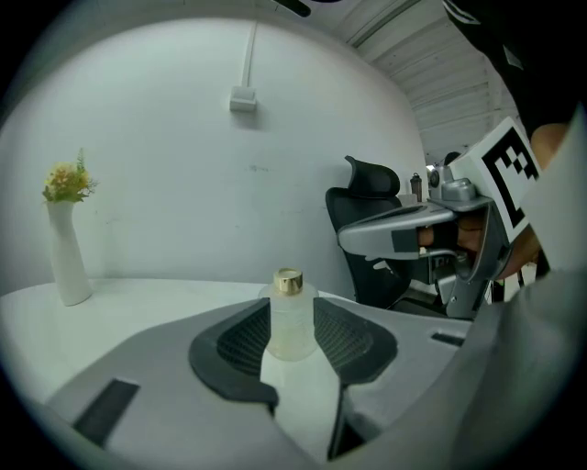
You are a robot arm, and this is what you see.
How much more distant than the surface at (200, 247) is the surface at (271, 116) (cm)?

6.7

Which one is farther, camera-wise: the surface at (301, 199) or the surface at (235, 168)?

surface at (301, 199)

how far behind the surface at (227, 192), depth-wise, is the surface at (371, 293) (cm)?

9.3

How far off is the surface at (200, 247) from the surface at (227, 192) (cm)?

18.0

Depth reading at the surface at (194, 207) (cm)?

34.3

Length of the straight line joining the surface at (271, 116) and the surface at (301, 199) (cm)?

34.3

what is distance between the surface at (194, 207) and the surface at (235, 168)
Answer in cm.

16.8

